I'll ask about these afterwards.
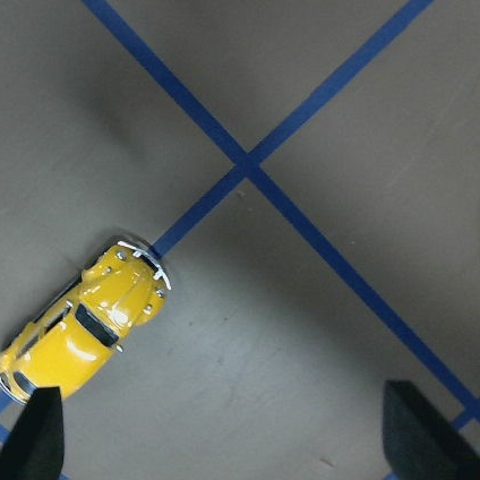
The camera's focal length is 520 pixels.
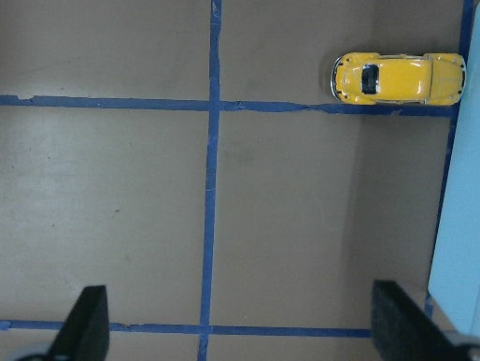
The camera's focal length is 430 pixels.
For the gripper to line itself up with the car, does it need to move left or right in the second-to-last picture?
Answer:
left
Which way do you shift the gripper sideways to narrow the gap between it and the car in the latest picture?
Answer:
right
